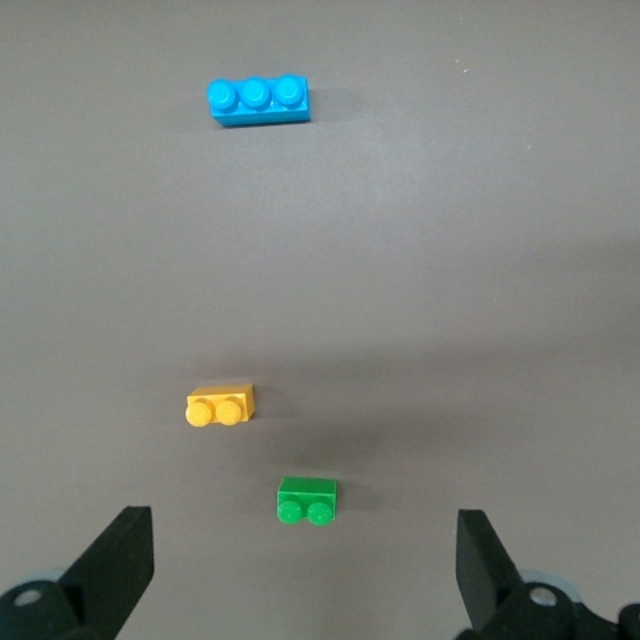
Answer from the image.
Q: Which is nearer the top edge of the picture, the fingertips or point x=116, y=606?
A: The fingertips.
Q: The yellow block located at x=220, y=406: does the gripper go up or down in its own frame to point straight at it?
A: Down.
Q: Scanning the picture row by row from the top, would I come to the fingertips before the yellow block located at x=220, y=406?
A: No.
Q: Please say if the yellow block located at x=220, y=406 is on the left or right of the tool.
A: Left.
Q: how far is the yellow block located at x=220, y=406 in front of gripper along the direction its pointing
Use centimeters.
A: 36.1 centimeters.
